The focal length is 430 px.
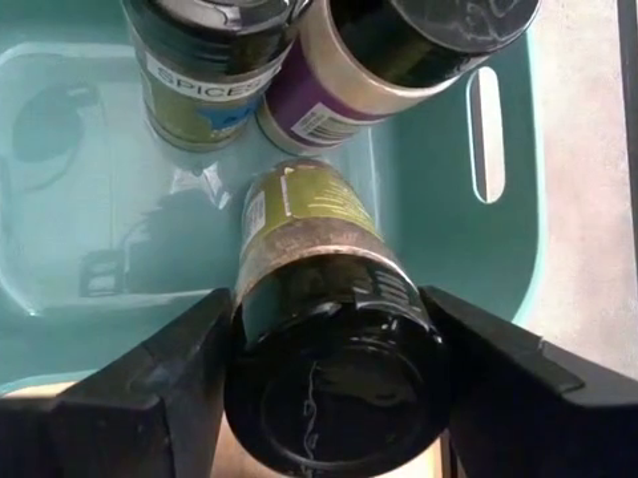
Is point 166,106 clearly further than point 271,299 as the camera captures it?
Yes

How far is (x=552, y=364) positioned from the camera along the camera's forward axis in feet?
0.23

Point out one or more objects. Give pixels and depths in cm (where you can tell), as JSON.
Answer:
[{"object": "purple band", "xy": [298, 104]}, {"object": "dark-lidded green-label jar", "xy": [318, 292], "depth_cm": 8.0}]

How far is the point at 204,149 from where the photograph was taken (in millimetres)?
181

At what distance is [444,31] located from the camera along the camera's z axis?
98mm

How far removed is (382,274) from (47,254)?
0.15m

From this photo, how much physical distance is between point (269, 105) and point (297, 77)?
0.04 m

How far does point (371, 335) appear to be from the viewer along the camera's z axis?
7.8 cm

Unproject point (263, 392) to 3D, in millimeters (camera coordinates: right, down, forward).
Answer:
(-10, 28, 79)

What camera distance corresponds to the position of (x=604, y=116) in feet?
4.54

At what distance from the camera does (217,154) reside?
0.623 feet

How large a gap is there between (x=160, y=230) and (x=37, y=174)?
5.4 cm

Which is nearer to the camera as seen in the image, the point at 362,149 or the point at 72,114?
the point at 72,114

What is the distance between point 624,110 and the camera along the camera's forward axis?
1.41m

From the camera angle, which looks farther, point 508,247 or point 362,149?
point 362,149

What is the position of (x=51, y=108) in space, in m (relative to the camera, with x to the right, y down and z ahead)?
(-0.111, -0.054, 0.168)

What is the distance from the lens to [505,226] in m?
0.16

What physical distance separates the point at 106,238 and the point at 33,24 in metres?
0.09
